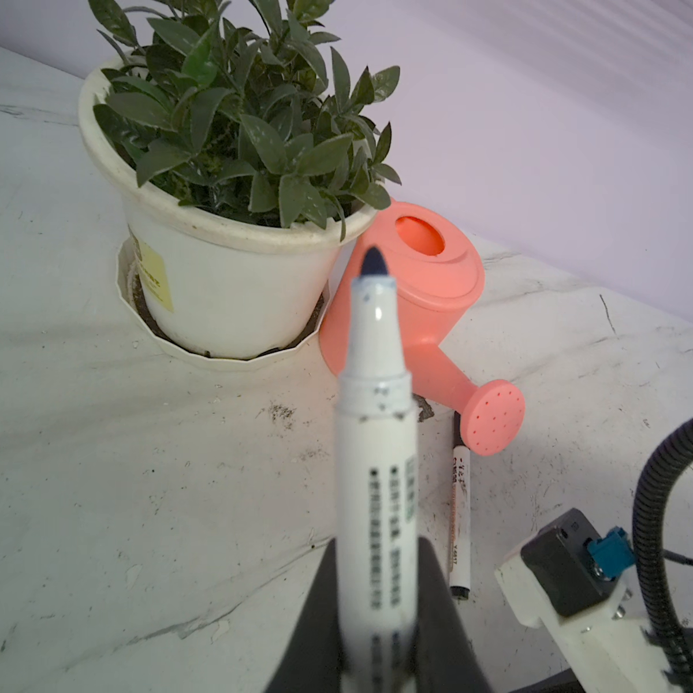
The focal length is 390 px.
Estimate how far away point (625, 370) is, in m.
0.501
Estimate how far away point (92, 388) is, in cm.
25.7
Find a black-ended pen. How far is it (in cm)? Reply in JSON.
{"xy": [460, 510], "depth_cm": 29.5}
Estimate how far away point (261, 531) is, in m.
0.249
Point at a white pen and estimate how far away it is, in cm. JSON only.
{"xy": [375, 480], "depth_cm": 5.7}
